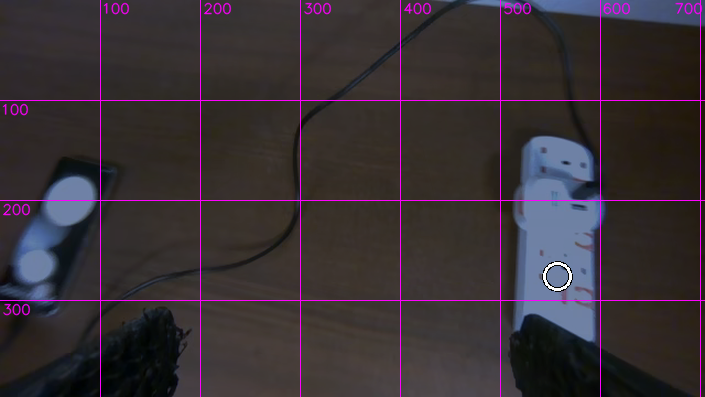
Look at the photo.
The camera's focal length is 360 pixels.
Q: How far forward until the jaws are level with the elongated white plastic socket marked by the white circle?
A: 8.0 inches
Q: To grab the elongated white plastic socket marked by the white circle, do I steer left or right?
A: right
